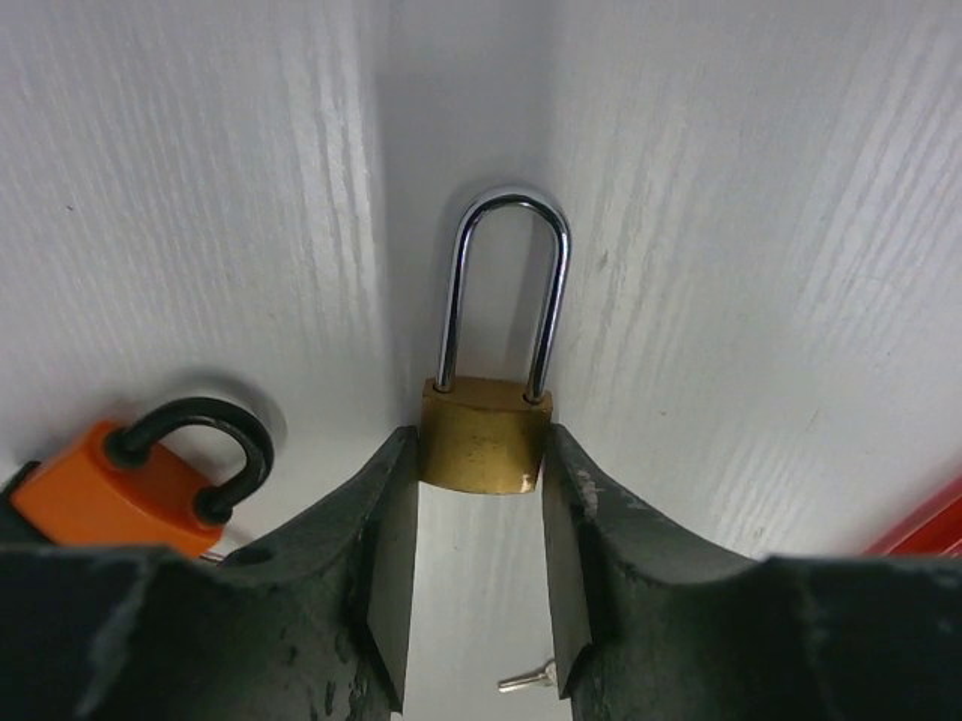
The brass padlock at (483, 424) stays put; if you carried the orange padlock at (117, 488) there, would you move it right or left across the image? Right.
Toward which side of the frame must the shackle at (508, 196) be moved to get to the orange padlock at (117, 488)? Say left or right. Left.
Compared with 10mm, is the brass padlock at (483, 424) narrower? No.
